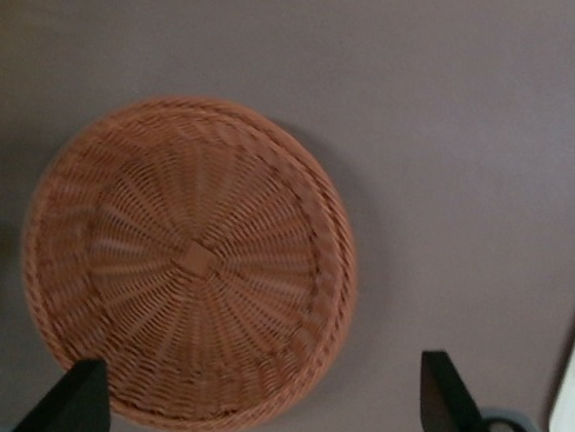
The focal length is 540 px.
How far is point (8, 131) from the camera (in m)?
0.511
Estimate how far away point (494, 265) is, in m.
0.488
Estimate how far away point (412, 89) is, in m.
0.482
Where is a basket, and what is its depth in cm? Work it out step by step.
Location: (190, 249)
Edge pixels: (62, 152), (322, 377)
Size in the image = sqrt((322 - 62)^2 + (377 - 152)^2) = 344 px
Real size: about 29.1 cm
Depth = focal length * real size / size in the image = 540 * 29.1 / 344 = 45.7 cm
